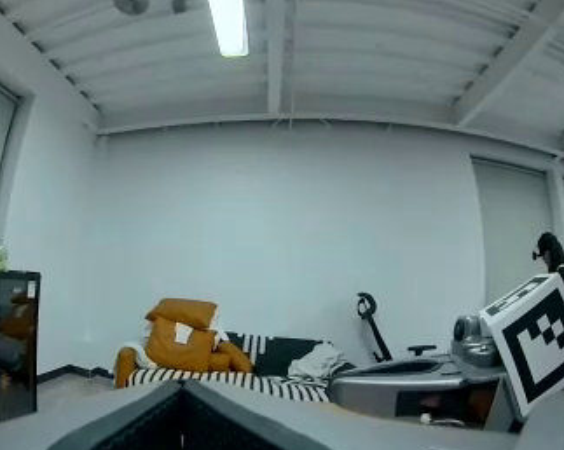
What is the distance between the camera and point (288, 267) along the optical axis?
2.471 m

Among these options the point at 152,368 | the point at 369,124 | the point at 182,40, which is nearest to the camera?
the point at 152,368

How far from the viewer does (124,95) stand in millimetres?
2279

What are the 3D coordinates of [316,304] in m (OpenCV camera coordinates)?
(0.335, 0.705, 2.428)

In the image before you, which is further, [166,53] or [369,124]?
[369,124]

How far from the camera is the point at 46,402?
1.206 m

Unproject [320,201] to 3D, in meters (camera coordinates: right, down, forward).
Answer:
(0.364, -0.222, 2.634)

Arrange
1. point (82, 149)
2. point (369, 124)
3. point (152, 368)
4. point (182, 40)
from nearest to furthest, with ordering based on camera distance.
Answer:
point (152, 368) < point (182, 40) < point (82, 149) < point (369, 124)

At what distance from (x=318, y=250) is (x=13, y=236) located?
260.7 centimetres

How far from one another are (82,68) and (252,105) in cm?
167.6

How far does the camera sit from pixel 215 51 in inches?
78.65

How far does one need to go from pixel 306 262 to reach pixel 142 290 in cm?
159.2

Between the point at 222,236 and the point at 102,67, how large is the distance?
1.960m

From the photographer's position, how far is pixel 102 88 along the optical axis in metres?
2.098

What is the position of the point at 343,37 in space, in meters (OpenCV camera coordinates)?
(0.567, -1.452, 1.994)

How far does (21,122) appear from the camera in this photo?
141.7cm

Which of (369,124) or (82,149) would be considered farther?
(369,124)

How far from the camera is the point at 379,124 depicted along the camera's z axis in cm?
288.3

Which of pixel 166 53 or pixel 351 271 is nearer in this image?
pixel 166 53

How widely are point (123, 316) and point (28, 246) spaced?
3.783ft

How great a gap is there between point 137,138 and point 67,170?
89.0 cm

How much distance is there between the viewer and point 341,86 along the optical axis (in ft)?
8.402

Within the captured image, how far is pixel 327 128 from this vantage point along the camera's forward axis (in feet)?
9.225
